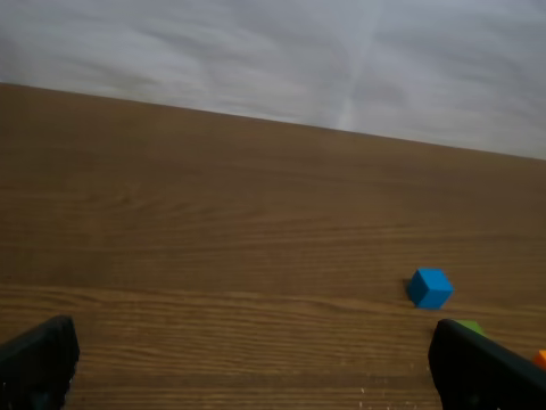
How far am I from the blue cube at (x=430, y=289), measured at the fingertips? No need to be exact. The distance from the fingertips to the blue cube at (x=430, y=289) is 30 cm.
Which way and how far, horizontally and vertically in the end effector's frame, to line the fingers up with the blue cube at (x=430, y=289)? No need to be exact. In the tool frame, pointing the fingers straight at the blue cube at (x=430, y=289) calls for a shift of 15 cm to the right and 15 cm down.
